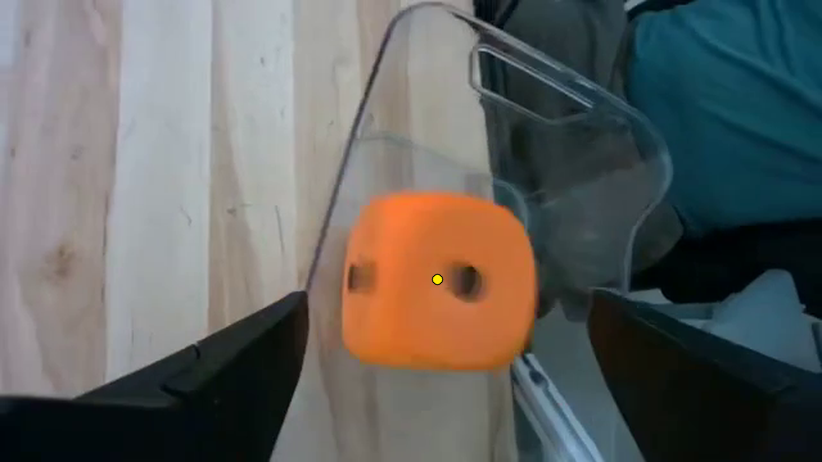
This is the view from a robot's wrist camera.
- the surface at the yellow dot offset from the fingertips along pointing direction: 2.7 inches
